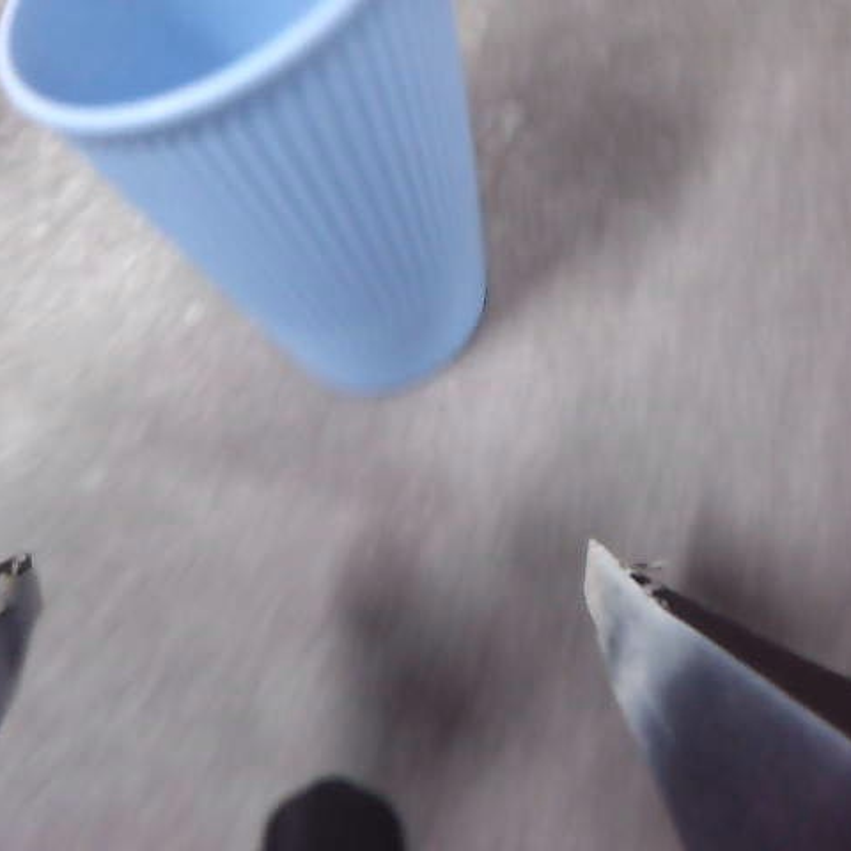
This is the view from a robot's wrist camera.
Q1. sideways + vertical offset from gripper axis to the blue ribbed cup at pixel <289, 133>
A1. Left by 0.5 cm and up by 6.9 cm.

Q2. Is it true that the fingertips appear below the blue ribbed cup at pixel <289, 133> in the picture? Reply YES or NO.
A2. YES.

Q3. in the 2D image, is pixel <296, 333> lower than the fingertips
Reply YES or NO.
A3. NO.

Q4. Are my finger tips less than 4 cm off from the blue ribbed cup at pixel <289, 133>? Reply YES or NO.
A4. NO.

